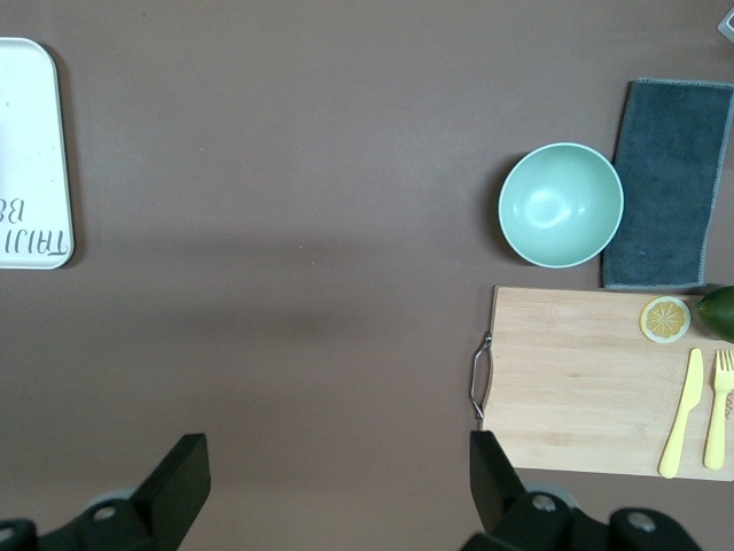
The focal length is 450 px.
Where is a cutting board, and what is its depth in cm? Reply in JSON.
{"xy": [585, 393], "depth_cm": 54.9}
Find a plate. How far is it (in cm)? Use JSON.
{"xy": [37, 238], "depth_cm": 54.6}
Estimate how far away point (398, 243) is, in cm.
53.8
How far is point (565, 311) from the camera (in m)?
0.534
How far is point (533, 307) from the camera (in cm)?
53.5
